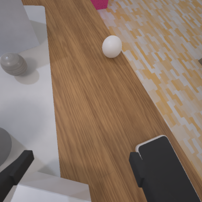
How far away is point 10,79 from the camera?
0.196m

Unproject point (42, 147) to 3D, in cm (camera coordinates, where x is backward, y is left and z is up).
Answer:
(-16.3, 9.7, -7.7)

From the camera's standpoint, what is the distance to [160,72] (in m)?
1.123

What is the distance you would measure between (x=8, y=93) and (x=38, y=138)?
0.331 feet

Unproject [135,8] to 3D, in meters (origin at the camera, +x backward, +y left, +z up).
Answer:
(-1.445, -0.420, 1.151)

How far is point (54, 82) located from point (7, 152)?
138mm

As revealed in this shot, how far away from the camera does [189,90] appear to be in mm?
1099

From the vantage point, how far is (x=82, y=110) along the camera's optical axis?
0.200 metres

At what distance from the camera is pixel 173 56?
1.238 metres

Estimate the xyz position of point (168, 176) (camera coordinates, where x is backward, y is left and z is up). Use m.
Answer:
(-0.177, -0.111, -0.126)

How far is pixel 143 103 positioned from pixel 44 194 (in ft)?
0.715

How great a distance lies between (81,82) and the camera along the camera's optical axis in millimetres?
223

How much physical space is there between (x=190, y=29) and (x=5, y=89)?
2.027 metres

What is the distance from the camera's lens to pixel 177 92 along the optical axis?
3.497 ft

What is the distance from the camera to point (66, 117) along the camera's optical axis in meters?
0.190

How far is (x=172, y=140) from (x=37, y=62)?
1.033ft

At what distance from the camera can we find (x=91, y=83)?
22.6 centimetres
